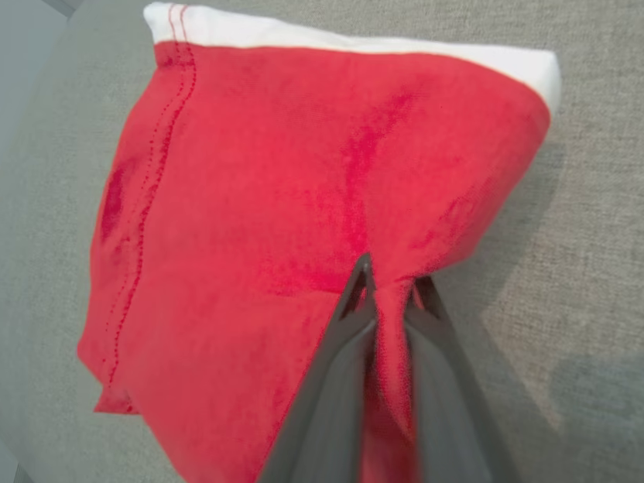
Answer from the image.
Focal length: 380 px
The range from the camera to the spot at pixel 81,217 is 27 centimetres.
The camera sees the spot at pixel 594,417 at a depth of 9 centimetres.
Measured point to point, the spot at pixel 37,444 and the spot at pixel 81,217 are 15 centimetres apart.
